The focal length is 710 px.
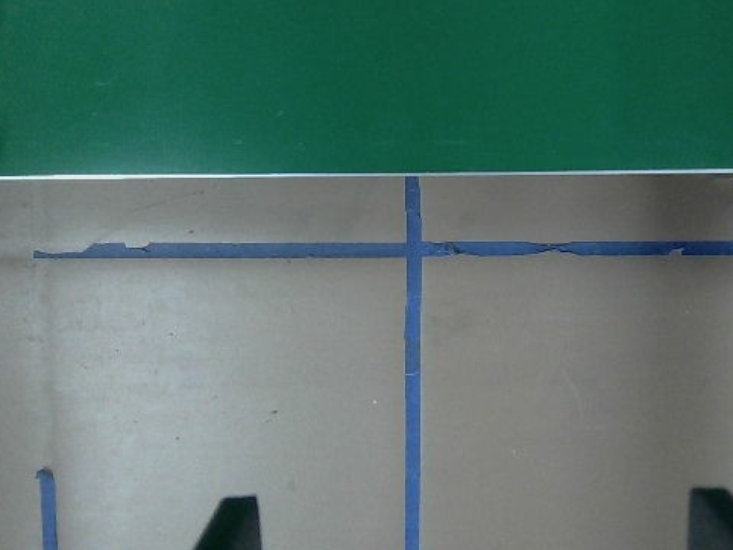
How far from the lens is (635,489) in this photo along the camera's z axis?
0.483m

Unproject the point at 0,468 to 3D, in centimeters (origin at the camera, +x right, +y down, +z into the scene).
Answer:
(-24.6, 13.0, 49.8)

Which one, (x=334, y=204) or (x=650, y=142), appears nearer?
(x=650, y=142)

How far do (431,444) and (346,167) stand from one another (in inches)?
8.10

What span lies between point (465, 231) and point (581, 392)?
13.7cm

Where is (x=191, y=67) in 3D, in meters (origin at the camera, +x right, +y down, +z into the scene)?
(-0.095, -0.114, 0.391)

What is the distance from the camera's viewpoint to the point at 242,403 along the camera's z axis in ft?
1.596

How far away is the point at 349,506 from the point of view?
492mm

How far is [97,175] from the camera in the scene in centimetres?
39.9

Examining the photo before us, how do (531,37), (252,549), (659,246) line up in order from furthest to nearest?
(659,246) → (531,37) → (252,549)

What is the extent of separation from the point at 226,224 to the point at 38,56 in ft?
0.474

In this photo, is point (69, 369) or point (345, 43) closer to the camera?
point (345, 43)

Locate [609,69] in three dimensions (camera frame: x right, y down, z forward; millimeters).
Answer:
(135, -115, 381)

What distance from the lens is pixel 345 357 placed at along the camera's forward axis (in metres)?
0.480

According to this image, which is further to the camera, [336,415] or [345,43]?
[336,415]

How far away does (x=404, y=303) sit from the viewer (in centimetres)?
47.4

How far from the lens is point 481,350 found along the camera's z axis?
1.560 ft

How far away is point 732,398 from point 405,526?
0.242m

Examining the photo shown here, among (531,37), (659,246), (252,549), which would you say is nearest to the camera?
(252,549)

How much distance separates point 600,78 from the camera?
38.2cm

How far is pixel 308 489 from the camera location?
1.614 ft

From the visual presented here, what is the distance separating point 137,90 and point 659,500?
42.8cm

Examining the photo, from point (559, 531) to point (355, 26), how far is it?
0.359 meters
